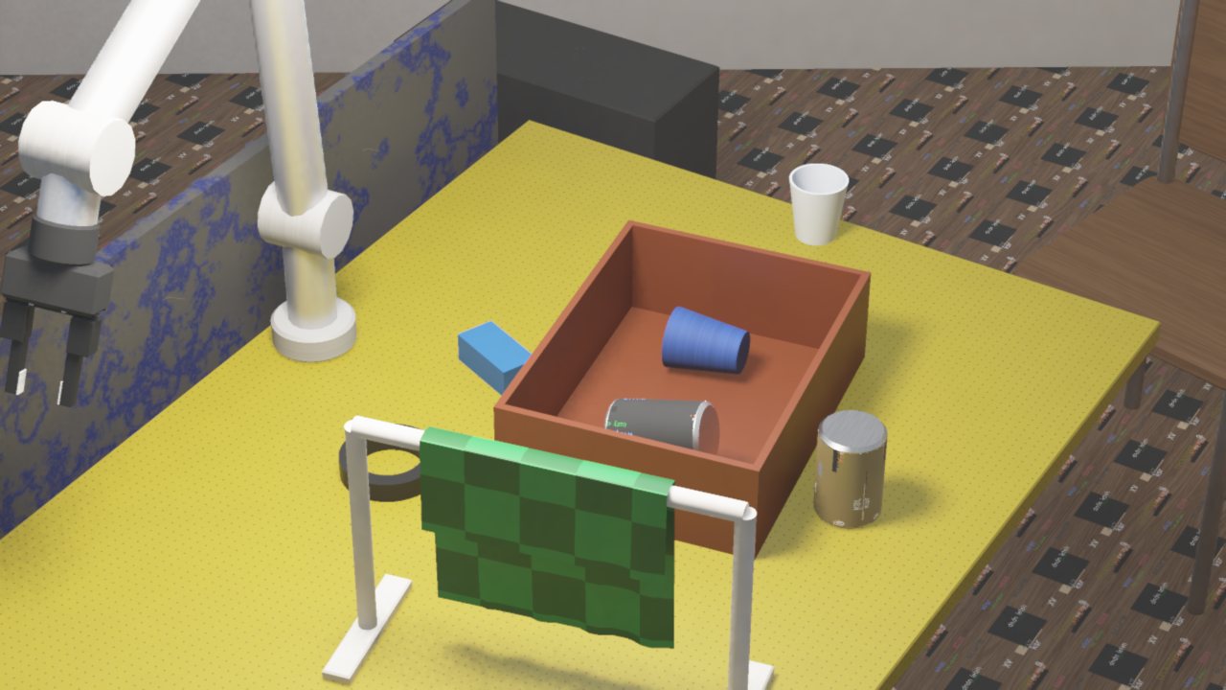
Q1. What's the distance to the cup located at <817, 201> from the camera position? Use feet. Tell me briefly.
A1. Roughly 10.6ft from the viewpoint.

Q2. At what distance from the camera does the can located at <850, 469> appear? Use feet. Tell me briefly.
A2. Estimated at 9.1ft.

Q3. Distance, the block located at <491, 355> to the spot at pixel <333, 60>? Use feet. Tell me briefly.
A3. My estimate is 8.4ft.

